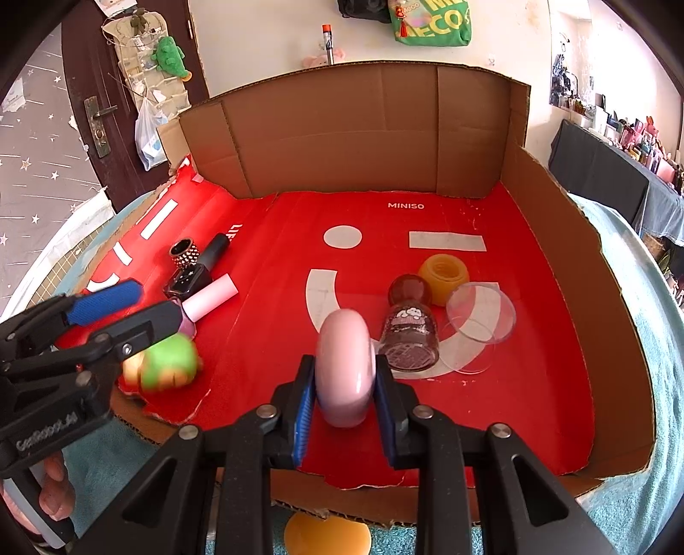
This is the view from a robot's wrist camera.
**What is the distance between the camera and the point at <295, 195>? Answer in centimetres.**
Around 27.0 cm

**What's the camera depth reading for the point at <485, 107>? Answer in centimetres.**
Around 16.0 cm

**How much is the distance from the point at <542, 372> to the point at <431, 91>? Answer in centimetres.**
Around 22.9 cm

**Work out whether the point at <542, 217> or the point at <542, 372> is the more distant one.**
The point at <542, 217>

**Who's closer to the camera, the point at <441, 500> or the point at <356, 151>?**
The point at <441, 500>

